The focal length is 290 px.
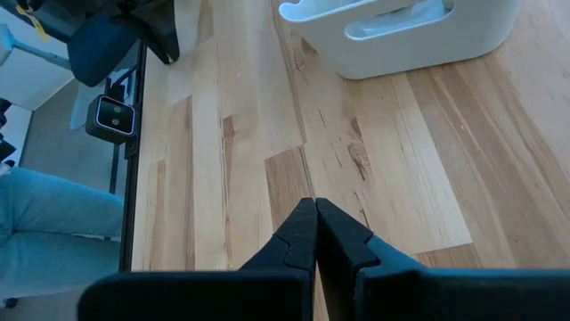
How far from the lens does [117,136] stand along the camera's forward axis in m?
0.354

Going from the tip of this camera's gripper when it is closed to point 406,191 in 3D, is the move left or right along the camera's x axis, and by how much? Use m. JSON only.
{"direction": "right", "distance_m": 0.066}

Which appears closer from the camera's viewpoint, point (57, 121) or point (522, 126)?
point (522, 126)

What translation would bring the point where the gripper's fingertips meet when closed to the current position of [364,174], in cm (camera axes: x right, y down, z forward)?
(4.3, -0.9, 10.0)

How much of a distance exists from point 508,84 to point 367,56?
89 millimetres

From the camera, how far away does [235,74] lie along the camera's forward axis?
0.315 metres

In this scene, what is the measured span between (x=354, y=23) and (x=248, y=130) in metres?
0.137

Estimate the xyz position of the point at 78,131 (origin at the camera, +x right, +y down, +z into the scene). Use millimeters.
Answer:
(-1784, -250, 2419)

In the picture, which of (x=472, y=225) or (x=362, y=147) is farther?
(x=362, y=147)

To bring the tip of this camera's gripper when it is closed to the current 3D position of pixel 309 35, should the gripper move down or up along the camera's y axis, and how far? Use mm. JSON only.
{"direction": "up", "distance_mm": 97}

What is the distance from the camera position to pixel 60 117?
2703 mm

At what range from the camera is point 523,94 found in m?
0.174

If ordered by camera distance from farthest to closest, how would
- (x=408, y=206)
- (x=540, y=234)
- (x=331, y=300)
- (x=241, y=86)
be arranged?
(x=241, y=86), (x=408, y=206), (x=540, y=234), (x=331, y=300)

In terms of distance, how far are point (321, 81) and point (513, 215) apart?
0.167 m

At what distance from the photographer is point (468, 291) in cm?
3.5

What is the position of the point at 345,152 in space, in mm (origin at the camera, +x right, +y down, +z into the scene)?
(41, -6, 222)

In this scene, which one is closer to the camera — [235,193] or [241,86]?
[235,193]

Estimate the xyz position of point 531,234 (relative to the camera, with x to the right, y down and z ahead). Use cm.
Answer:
(12.8, 3.9, 15.3)

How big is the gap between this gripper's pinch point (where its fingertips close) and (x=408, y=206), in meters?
0.103

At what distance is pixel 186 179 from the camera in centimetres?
30.5

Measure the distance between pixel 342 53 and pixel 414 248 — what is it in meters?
0.135

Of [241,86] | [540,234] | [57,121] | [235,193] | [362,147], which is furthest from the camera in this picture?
[57,121]

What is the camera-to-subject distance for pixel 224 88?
0.316 meters

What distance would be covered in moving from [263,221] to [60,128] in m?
3.188

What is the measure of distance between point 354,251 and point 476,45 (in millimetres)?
179

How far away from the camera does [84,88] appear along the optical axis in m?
2.596

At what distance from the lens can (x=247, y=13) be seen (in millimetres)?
337
